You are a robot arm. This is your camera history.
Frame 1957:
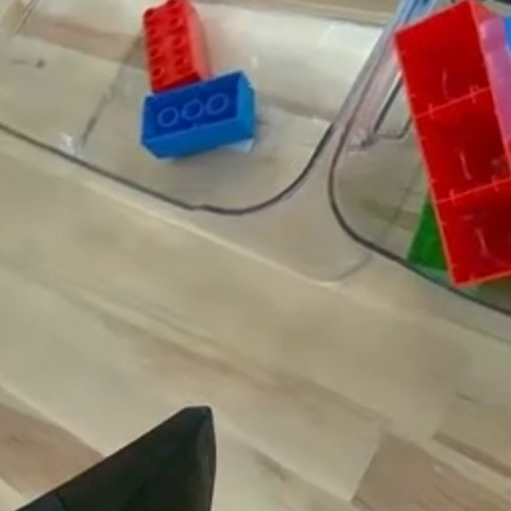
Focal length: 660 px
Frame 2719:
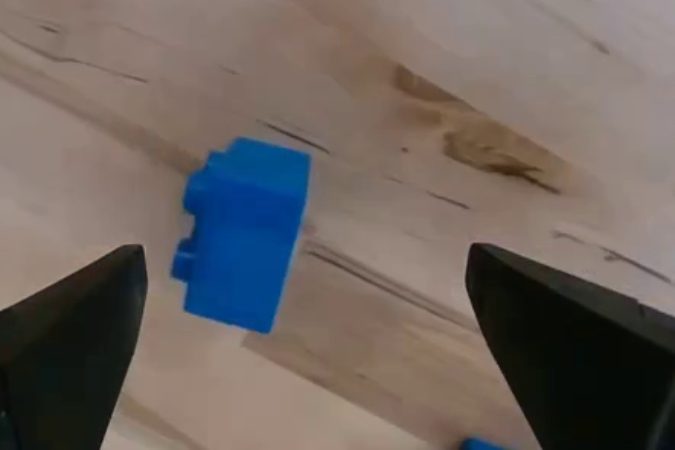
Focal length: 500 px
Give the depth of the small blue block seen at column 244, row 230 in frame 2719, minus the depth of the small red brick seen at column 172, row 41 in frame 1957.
-29.5 centimeters
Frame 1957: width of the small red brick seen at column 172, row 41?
3.6 centimeters
